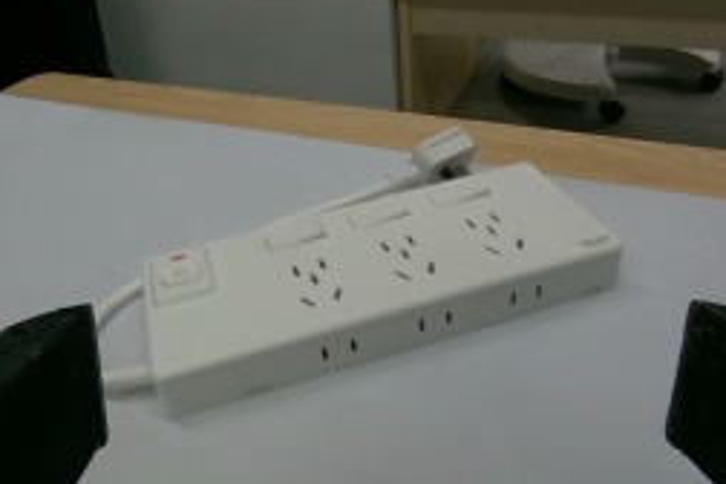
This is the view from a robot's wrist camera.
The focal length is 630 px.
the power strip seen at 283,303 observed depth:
272 mm.
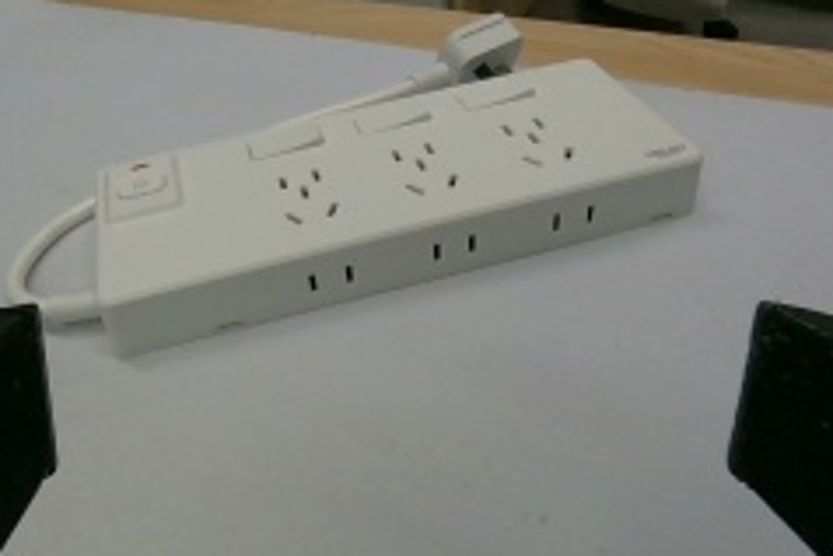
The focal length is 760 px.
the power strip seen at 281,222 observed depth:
262 mm.
